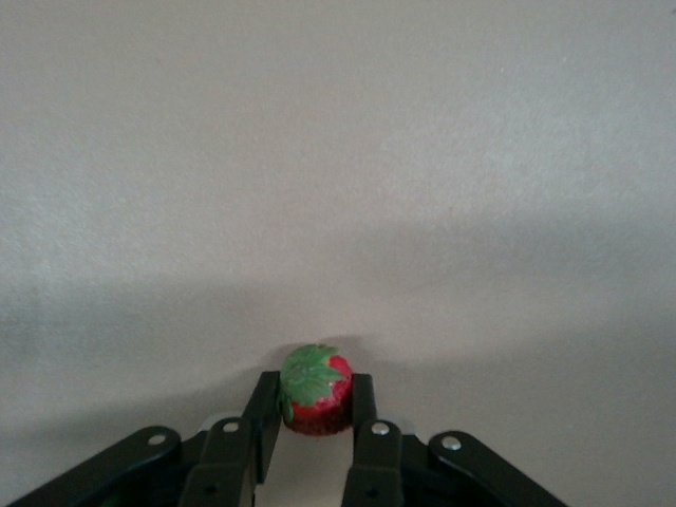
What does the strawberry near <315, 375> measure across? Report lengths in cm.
2.5 centimeters

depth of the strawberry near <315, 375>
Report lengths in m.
The strawberry near <315, 375> sits about 0.143 meters away.

